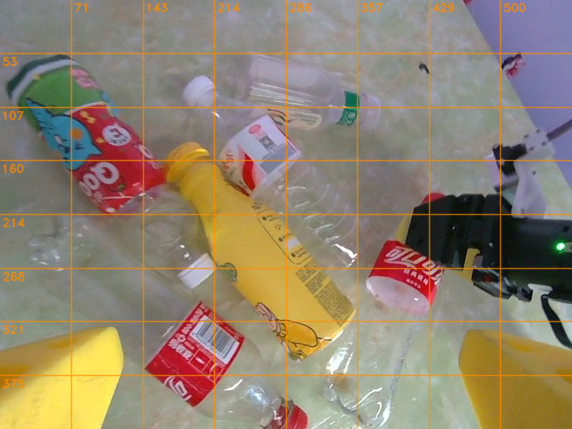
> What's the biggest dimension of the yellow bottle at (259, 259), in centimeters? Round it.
21
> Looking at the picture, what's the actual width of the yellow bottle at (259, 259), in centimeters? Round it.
6
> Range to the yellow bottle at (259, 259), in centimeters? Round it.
28
